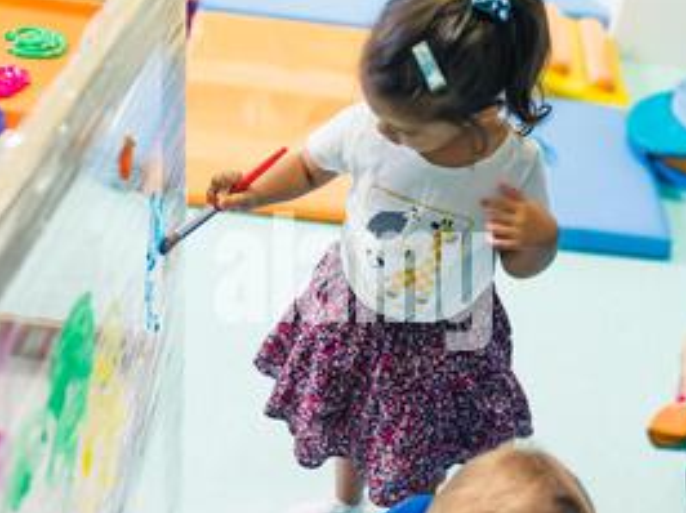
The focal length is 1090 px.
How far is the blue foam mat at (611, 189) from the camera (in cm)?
176.2
